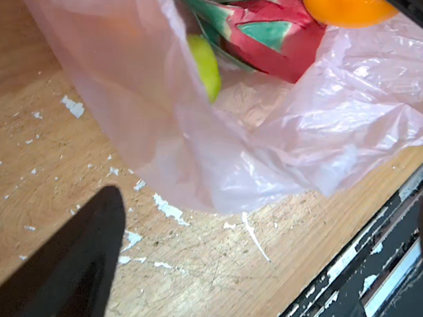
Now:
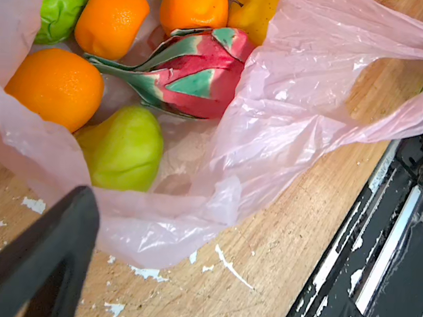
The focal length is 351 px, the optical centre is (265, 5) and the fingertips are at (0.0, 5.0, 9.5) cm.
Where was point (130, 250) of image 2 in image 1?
[213, 184]
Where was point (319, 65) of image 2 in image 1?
[412, 51]
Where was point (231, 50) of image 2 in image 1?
[308, 10]
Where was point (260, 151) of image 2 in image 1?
[336, 122]
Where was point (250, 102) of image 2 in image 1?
[334, 68]
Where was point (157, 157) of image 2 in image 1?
[214, 95]
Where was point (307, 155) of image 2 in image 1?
[388, 143]
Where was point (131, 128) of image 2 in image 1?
[197, 57]
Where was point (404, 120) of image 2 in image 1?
out of view
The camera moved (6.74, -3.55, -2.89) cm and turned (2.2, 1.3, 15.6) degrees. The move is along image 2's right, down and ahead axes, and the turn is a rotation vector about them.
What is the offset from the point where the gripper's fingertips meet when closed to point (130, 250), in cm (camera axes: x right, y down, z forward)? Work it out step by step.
Same point in image 1: (213, 184)
Lens distortion: small
Without the rotation = (213, 184) rotated by (-2.2, -1.3, -15.6) degrees = (257, 210)
Parallax in x = 257 − 130 = 127 px
Pixels from centre = 257 − 265 = -8 px
Depth = (focal length × move right − pixels from centre × move ahead) / parallax = (351 × 6.74 − (-8) × (-2.89)) / 127 = (2365.74 − 23.12) / 127 = 2342.62 / 127 = 18.4 cm
Right of the camera ≈ -7.2 cm
Down from the camera ≈ 12.1 cm
From the fingertips = (right, down, depth) − fingertips = (-7.2, 12.1, 18.4) − (0.0, 5.0, 9.5) = (-7.2, 7.1, 8.9) cm
Between the fingers? no
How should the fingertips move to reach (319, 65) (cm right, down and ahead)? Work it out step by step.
Same point in image 1: (412, 51)
Lens distortion: small
Without the rotation = (412, 51) rotated by (-2.2, -1.3, -15.6) degrees = (412, 24)
Parallax in x = 412 − 319 = 93 px
Pixels from centre = 412 − 265 = 147 px
Depth = (focal length × move right − pixels from centre × move ahead) / parallax = (351 × 6.74 − 147 × (-2.89)) / 93 = (2365.74 − (-424.83)) / 93 = 2790.57 / 93 = 30.0 cm
Right of the camera ≈ 4.6 cm
Down from the camera ≈ 4.9 cm
From the fingertips = (right, down, depth) − fingertips = (4.6, 4.9, 30.0) − (0.0, 5.0, 9.5) = (4.6, -0.1, 20.5) cm
Between the fingers? no
